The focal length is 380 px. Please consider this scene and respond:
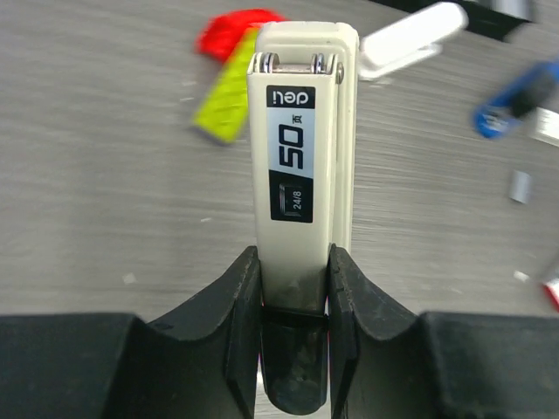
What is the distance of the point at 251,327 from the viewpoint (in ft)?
0.34

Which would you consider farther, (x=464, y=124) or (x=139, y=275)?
(x=464, y=124)

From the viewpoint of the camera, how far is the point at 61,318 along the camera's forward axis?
0.04 metres

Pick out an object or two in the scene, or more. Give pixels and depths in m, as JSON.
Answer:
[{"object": "beige stapler", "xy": [300, 131], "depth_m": 0.102}, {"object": "blue stapler", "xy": [527, 90], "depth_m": 0.343}]

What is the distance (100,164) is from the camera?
0.937 ft

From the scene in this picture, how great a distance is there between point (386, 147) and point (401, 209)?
61 millimetres

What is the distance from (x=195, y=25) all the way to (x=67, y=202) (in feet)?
0.59

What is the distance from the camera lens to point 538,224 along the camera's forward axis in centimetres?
38.8

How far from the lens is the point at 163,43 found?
12.58 inches

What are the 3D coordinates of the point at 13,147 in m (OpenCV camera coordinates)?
(-0.187, -0.043, 0.273)

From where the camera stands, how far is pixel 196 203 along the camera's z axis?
11.75 inches

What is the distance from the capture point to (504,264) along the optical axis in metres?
0.36

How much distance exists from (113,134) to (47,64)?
0.234ft

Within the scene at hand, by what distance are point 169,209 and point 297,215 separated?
20.0cm

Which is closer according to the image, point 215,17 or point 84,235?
point 84,235

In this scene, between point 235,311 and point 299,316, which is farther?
point 299,316

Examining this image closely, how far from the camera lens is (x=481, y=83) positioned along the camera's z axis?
409mm

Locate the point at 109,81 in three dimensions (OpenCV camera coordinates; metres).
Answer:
(-0.132, -0.100, 0.301)
